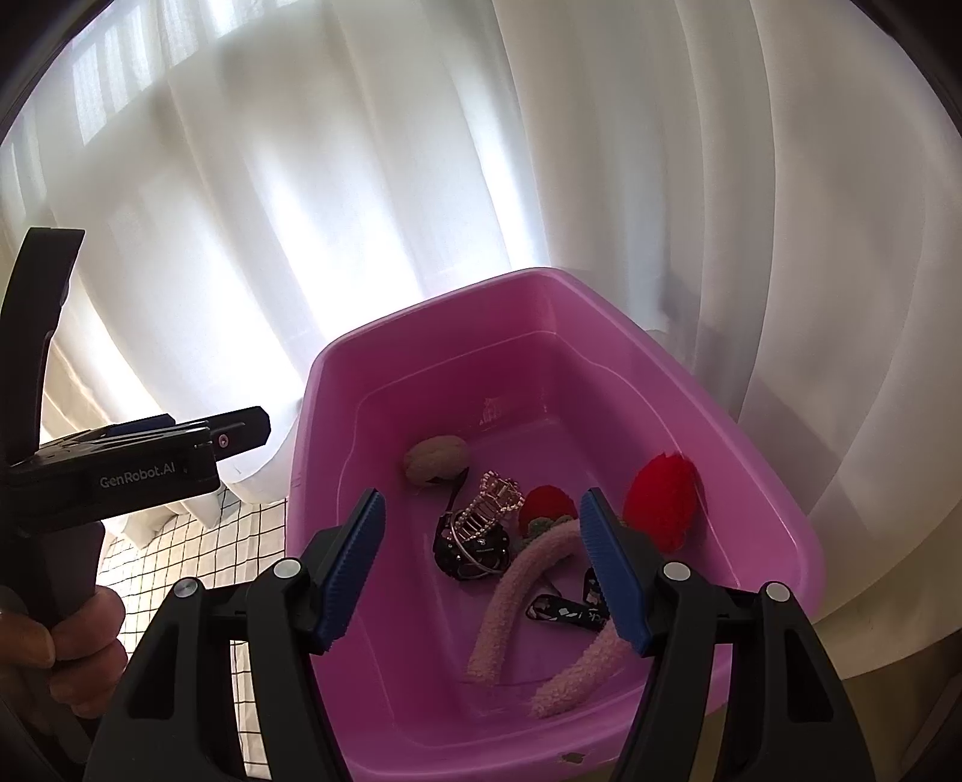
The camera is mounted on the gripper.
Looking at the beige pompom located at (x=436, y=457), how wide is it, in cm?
~4.4 cm

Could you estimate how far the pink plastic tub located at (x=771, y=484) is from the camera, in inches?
~5.1 in

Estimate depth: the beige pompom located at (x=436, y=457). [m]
~0.341 m

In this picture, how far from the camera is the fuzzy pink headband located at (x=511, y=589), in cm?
~24.2 cm

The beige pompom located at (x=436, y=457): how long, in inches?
~2.7 in

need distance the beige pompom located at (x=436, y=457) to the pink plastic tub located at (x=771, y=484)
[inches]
~10.8 in

